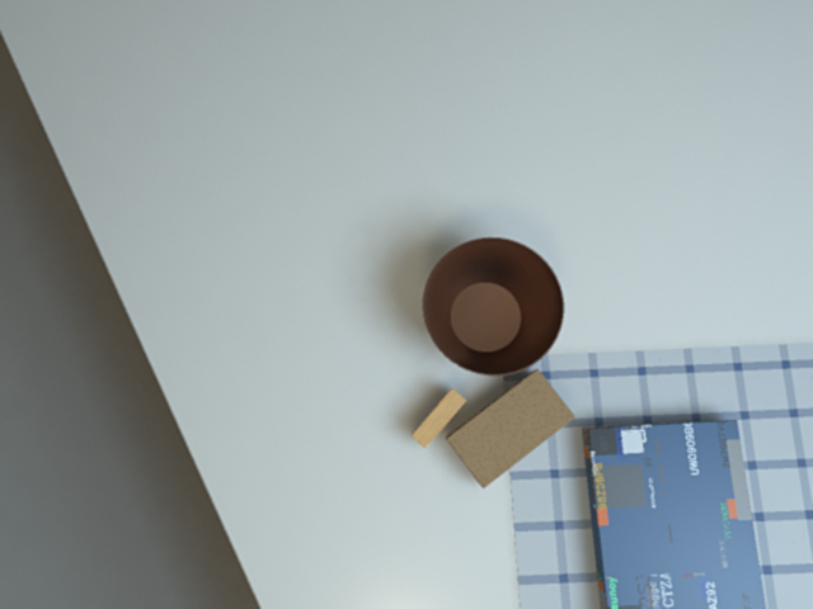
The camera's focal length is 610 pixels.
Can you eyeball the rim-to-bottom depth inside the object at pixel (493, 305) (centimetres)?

6.6 cm

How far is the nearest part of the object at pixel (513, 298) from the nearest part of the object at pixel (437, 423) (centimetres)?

2.6 cm

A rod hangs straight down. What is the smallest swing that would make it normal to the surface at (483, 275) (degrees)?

53 deg

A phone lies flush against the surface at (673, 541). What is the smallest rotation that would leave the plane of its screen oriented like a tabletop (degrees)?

0 deg

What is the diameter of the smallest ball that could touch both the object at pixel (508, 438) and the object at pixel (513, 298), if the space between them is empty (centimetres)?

1.5 cm

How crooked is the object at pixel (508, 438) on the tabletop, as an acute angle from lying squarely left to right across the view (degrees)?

37 deg

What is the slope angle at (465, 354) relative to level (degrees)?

58 deg

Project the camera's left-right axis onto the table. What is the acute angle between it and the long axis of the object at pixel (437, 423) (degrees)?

49 deg

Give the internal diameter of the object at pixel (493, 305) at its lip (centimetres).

13.2 cm

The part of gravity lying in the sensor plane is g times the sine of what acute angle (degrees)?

11 deg

